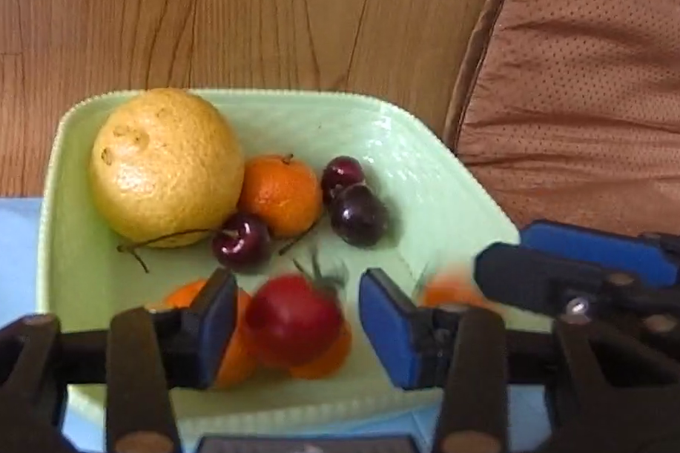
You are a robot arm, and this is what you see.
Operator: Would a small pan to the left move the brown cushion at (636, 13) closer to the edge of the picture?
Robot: Yes.
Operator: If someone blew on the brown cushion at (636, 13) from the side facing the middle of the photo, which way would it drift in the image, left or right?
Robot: Right.
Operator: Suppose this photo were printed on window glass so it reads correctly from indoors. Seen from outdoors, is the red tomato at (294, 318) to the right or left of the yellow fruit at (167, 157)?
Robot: Left.
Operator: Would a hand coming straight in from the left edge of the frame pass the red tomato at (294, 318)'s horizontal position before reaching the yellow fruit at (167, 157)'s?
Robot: No.
